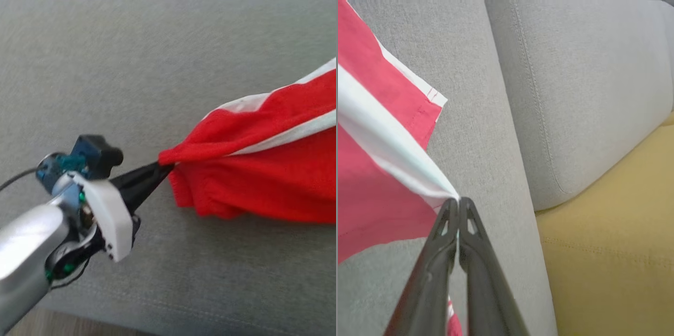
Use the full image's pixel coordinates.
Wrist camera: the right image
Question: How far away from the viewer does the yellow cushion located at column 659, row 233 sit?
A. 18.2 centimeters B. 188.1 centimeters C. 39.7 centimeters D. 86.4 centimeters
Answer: C. 39.7 centimeters

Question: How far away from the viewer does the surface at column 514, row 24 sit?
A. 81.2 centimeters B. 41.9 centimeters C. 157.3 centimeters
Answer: B. 41.9 centimeters

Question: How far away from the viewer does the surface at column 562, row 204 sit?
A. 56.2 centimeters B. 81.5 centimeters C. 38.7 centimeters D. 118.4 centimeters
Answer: A. 56.2 centimeters

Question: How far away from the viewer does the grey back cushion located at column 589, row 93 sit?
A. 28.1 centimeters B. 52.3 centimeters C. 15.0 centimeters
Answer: B. 52.3 centimeters

